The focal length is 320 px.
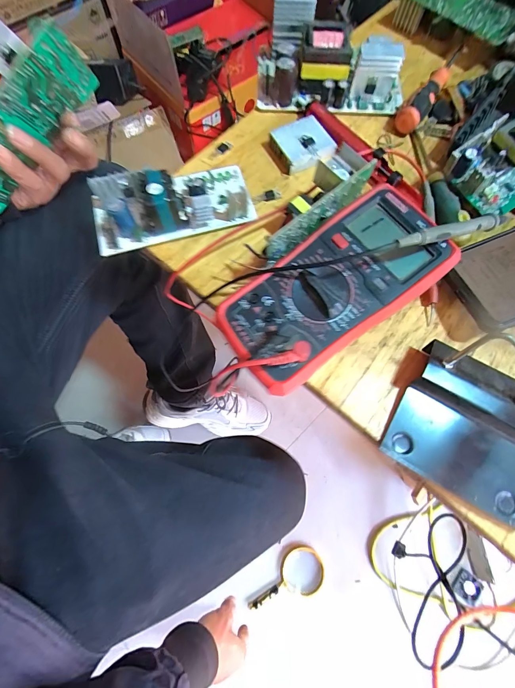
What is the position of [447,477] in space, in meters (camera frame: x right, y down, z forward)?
(0.142, 0.100, 0.238)

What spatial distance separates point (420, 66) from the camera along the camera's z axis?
387 millimetres

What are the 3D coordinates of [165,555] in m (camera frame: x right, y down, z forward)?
(-0.095, 0.217, 0.326)

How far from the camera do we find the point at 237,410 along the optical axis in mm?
707

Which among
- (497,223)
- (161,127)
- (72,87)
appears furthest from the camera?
(161,127)

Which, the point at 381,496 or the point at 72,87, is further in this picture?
the point at 381,496

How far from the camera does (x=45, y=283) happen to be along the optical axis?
360 mm

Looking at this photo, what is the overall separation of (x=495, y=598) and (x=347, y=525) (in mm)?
316

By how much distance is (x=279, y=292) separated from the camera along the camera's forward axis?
24.4cm

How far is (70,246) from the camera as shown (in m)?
0.368

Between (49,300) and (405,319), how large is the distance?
383 millimetres

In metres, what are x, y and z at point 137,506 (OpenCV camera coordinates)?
(-0.129, 0.174, 0.341)

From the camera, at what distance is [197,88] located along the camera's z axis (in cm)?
70.7

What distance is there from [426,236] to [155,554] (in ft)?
1.243

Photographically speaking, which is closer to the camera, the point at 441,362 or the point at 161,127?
the point at 441,362

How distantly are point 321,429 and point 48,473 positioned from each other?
58.3 centimetres

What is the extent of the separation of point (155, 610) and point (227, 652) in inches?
7.35

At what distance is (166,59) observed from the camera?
65.7cm

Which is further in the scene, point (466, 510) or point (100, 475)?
point (100, 475)

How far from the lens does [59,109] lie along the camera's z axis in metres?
0.289

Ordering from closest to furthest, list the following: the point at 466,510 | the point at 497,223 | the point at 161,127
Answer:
the point at 466,510 → the point at 497,223 → the point at 161,127

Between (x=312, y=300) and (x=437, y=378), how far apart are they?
11.0 centimetres

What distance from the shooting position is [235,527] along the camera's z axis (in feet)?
1.176
